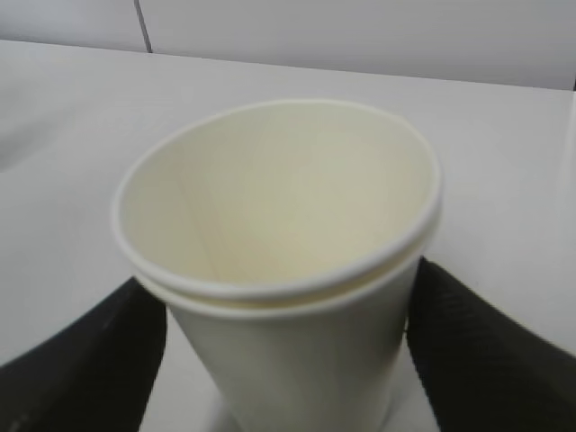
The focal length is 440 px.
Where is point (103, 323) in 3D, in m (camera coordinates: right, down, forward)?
(-0.036, 0.024, 0.087)

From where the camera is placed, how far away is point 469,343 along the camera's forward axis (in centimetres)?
8.8

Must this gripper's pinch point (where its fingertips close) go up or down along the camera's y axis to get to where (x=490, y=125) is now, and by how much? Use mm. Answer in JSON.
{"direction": "up", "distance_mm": 71}

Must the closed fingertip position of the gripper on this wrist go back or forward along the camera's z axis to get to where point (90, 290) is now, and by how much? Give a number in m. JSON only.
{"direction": "forward", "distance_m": 0.080}

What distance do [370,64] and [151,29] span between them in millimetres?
246

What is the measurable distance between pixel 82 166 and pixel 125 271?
119 mm

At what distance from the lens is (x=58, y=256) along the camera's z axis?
8.78 inches

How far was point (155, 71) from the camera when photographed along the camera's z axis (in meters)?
0.43

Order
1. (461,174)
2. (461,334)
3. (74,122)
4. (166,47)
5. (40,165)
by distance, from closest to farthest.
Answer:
(461,334) → (461,174) → (40,165) → (74,122) → (166,47)

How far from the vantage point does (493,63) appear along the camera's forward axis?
325 millimetres

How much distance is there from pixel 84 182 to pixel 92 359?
22.6 centimetres

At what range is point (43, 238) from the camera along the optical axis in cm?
23.6

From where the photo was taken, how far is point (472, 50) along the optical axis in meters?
0.33

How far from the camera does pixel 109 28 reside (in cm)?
50.5

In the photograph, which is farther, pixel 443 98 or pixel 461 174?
pixel 443 98

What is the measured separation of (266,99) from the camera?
1.130 ft

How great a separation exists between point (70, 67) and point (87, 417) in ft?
1.57

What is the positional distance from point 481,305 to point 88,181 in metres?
0.25

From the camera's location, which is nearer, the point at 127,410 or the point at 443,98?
the point at 127,410

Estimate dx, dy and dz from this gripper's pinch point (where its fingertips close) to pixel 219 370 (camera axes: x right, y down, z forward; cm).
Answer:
(-1.4, 1.2, -2.4)

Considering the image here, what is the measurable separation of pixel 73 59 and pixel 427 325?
50.6 centimetres

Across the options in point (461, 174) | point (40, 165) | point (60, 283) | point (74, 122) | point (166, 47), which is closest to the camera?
point (60, 283)

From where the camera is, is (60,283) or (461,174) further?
(461,174)

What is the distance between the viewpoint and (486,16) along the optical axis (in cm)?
31.1

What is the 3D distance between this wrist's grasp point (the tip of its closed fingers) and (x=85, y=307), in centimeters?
11.5

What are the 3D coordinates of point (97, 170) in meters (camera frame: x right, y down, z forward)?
(-0.125, -0.019, 0.288)

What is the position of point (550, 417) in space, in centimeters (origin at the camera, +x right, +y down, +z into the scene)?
(3.7, 3.1, 6.3)
